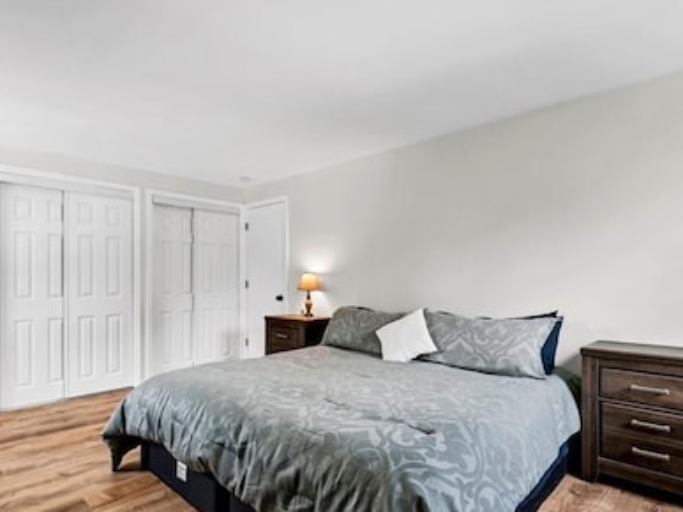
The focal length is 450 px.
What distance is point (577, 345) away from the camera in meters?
2.79

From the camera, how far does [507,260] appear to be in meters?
3.15

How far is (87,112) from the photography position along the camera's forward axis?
9.88 ft

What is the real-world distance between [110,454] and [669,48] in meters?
3.77

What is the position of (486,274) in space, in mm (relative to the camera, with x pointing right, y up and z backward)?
(1045, -154, -3256)

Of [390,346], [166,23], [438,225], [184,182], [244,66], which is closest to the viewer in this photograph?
[166,23]

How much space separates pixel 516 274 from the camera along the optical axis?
310 centimetres

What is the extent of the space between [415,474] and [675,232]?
216 centimetres

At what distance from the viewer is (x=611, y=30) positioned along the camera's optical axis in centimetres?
217

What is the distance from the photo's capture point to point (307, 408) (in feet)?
5.85

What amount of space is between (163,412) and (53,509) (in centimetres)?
67

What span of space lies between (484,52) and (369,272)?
83.0 inches

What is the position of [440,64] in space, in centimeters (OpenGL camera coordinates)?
(51, 98, -245)

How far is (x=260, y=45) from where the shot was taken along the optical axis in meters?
2.24

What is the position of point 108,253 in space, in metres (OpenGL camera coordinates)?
(-2.23, 0.00, -4.23)

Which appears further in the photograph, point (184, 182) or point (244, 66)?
point (184, 182)

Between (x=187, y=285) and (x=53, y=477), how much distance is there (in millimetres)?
2677

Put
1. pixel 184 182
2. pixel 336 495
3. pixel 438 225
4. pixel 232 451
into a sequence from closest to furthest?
1. pixel 336 495
2. pixel 232 451
3. pixel 438 225
4. pixel 184 182

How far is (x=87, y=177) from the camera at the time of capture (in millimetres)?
4069

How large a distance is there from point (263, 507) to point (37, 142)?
11.4 ft

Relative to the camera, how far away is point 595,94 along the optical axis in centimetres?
286

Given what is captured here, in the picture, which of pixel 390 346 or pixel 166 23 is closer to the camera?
pixel 166 23

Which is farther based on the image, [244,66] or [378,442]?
[244,66]
